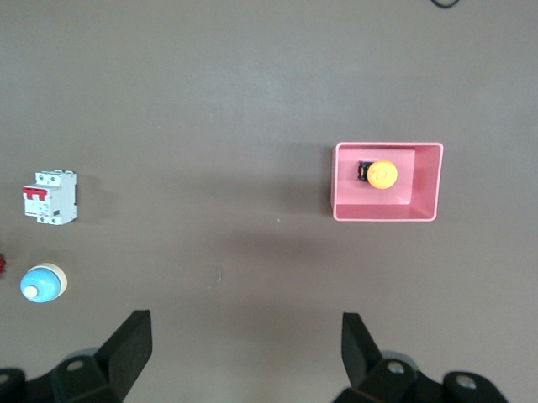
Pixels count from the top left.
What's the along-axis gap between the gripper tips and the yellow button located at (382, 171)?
Around 27.3cm.

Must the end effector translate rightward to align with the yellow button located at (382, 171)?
Yes.

